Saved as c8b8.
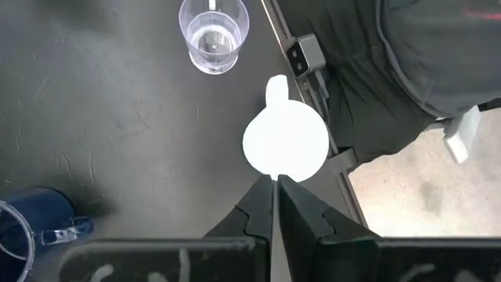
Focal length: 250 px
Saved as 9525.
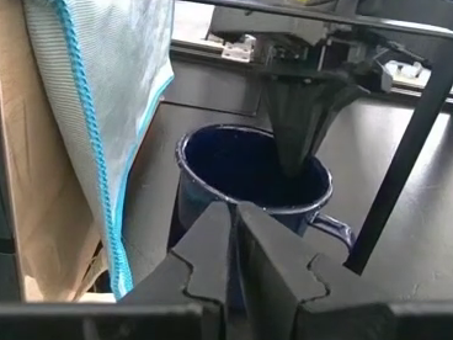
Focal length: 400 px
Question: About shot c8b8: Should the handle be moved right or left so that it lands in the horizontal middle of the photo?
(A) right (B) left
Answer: A

